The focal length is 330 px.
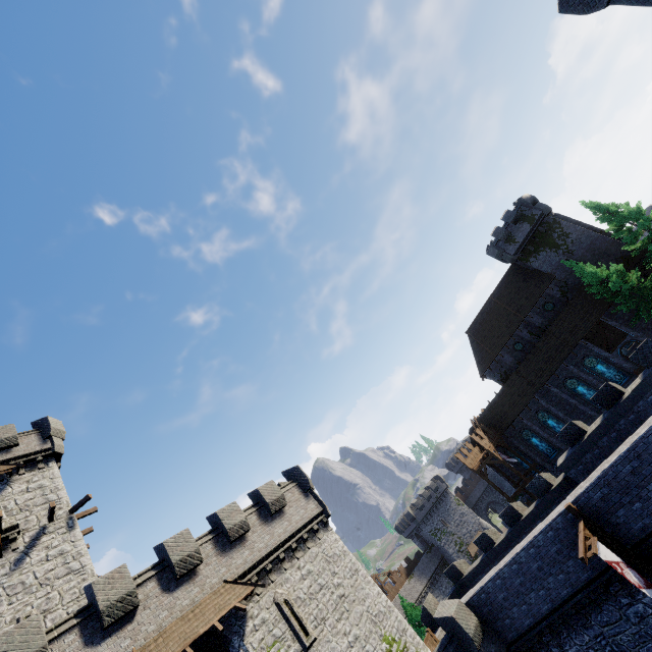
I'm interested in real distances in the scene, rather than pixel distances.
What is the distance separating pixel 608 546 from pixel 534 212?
36648 mm

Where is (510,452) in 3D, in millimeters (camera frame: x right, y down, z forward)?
(22971, 15757, 40500)

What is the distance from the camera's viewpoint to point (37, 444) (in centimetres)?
2330

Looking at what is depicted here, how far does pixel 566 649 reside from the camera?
56.0ft

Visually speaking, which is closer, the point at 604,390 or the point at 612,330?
the point at 604,390

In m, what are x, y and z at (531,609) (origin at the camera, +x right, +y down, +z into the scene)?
(11.06, 15.28, 17.56)

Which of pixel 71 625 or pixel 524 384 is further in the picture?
pixel 524 384

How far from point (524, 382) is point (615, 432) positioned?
2332 centimetres

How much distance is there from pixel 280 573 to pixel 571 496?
15886mm

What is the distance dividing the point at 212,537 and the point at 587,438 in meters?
21.7

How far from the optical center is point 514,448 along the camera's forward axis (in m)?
40.2

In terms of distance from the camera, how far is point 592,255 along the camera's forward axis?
1458 inches

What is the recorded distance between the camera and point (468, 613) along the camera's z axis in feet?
60.7

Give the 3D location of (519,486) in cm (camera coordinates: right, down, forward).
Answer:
(2204, 1832, 3722)

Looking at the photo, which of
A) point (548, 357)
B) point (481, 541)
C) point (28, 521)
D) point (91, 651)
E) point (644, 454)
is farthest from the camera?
point (548, 357)

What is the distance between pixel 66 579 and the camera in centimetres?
1828

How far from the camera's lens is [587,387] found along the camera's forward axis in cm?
3559

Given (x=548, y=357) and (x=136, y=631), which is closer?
(x=136, y=631)

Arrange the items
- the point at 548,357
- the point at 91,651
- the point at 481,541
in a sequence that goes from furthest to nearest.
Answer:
the point at 548,357 → the point at 481,541 → the point at 91,651

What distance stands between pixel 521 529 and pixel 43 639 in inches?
980

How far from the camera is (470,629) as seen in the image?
17.8 meters

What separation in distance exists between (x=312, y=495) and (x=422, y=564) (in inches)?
2011

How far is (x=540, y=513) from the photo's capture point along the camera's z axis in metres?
20.5
